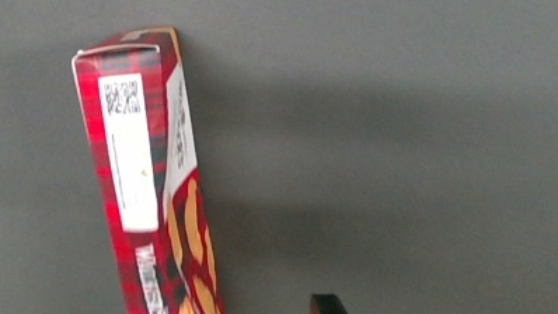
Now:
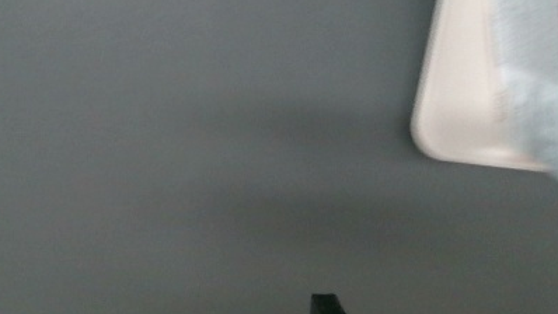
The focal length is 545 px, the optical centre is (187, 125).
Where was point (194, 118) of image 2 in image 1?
[413, 153]
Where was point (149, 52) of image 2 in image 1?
[357, 59]
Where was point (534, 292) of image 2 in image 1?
out of view
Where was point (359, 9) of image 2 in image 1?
out of view
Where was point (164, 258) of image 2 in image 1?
out of view
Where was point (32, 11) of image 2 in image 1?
[192, 0]
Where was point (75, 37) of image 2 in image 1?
[251, 37]
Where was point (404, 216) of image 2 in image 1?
out of view
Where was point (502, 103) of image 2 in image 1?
out of view
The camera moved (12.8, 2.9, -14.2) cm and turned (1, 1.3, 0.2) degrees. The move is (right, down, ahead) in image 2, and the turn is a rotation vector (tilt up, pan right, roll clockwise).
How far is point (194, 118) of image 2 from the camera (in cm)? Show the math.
Same point in image 1: (413, 153)
Lens distortion: small
Without the rotation = (413, 153) rotated by (-1, -1.3, -0.2) degrees = (399, 161)
Parallax in x = 399 − 194 = 205 px
Pixels from centre = 399 − 187 = 212 px
Depth = (focal length × move right − pixels from centre × move ahead) / parallax = (545 × 12.8 − 212 × (-14.2)) / 205 = (6976 − (-3010.4)) / 205 = 9986.4 / 205 = 48.7 cm
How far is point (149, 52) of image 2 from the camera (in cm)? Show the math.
Same point in image 1: (357, 59)
Lens distortion: small
Without the rotation = (357, 59) rotated by (-1, -1.3, -0.2) degrees = (343, 68)
Parallax in x = 343 − 149 = 194 px
Pixels from centre = 343 − 187 = 156 px
Depth = (focal length × move right − pixels from centre × move ahead) / parallax = (545 × 12.8 − 156 × (-14.2)) / 194 = (6976 − (-2215.2)) / 194 = 9191.2 / 194 = 47.4 cm
